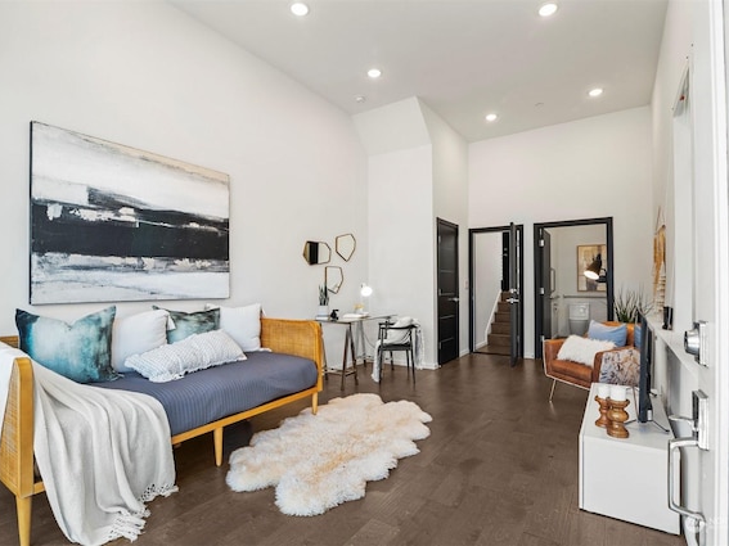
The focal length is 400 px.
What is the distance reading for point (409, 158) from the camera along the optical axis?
5.46 meters

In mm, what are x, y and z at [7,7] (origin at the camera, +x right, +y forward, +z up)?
(-2117, 2391, 1578)

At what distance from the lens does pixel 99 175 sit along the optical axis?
9.16 feet

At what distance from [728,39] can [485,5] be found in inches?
122

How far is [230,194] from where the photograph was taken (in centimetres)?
379

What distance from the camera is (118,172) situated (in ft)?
9.53

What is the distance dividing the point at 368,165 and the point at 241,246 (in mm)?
2672

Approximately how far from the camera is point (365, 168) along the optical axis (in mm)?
5797

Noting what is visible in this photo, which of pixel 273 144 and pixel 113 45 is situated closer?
pixel 113 45

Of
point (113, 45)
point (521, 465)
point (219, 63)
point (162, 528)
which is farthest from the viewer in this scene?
point (219, 63)

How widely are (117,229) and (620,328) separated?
4270mm

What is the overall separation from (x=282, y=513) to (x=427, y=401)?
2.05 metres

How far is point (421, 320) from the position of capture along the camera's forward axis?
534 centimetres

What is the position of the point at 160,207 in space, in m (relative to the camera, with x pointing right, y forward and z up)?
(-1.62, 3.18, 0.52)

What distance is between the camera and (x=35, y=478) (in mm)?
1700

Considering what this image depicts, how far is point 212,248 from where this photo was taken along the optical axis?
356 centimetres

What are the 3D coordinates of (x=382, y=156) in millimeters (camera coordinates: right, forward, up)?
(259, 5716, 1676)

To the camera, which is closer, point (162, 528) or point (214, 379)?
point (162, 528)

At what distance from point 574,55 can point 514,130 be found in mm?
2005

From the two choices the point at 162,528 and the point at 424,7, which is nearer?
the point at 162,528

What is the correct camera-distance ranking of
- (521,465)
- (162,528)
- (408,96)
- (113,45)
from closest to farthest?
1. (162,528)
2. (521,465)
3. (113,45)
4. (408,96)

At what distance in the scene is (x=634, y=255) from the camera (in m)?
5.29

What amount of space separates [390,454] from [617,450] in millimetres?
1258
